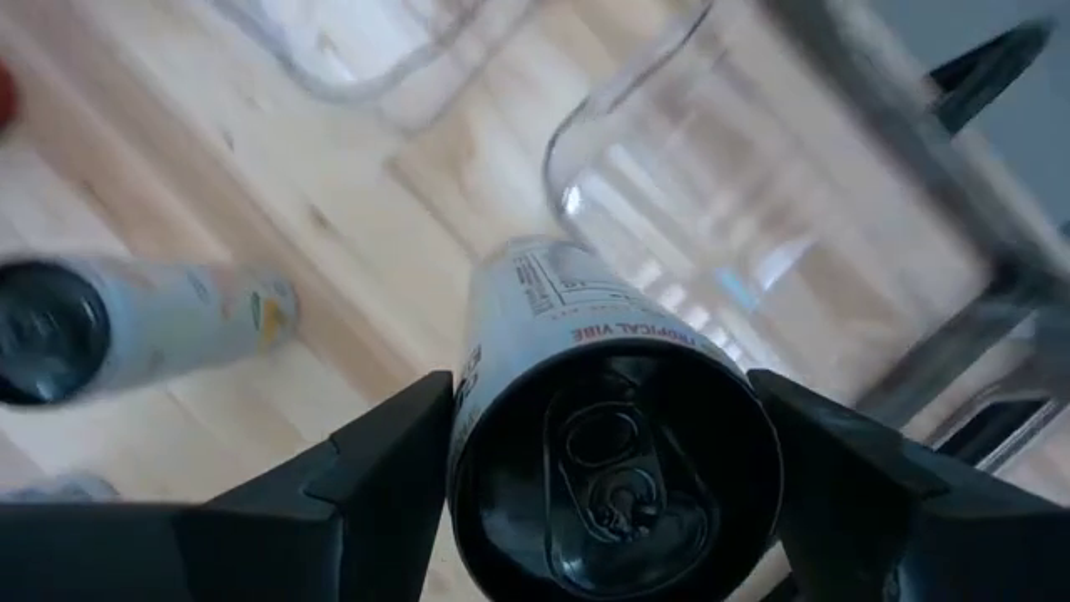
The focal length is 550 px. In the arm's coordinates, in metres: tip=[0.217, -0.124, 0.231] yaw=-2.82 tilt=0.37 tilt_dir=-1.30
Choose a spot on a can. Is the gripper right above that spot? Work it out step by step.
Can: at (117, 323)
Where the gripper would land: (598, 396)
Gap right in the picture: about -0.162 m
Gap up in the picture: about 0.011 m
Picture right, in the arm's axes = (cos(yaw), sin(yaw)) = (cos(-2.82), sin(-2.82)) = (-0.949, -0.316)
Picture up, in the arm's axes = (-sin(yaw), cos(yaw)) = (0.316, -0.949)
Move = gap right * picture right + gap up * picture up = -0.162 * (-0.949, -0.316) + 0.011 * (0.316, -0.949) = (0.157, 0.041) m
New position = tip + move = (0.217, -0.124) + (0.157, 0.041) = (0.374, -0.083) m
Length of the move = sqrt(0.157^2 + 0.041^2) = 0.162 m
Lined up (within 0.02 m)? 0.162 >= 0.02, so no
